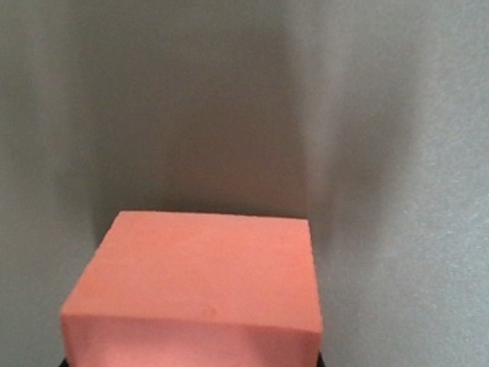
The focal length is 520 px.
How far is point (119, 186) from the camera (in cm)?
18.1
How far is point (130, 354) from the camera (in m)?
0.120
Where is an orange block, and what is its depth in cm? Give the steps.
Pixel: (192, 316)
Edges: (67, 354), (316, 354)
Size in the image = 316 - 67 = 249 px
Physical size ≈ 5.8 cm
Distance = focal length * physical size / size in the image = 520 * 5.8 / 249 = 12.1 cm
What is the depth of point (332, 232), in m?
0.168
